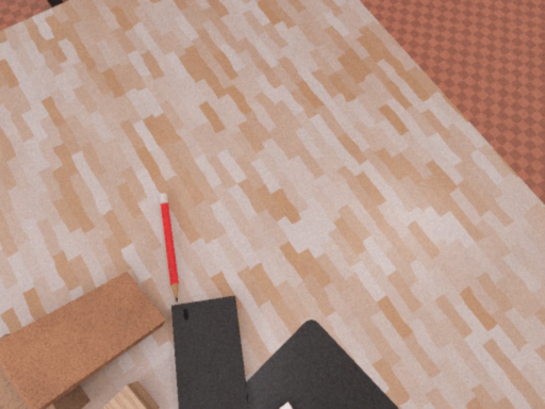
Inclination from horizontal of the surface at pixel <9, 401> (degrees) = 0
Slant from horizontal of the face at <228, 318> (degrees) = 0
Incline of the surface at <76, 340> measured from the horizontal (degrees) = 34
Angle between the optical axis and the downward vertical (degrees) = 19
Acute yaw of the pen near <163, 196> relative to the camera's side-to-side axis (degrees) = 78
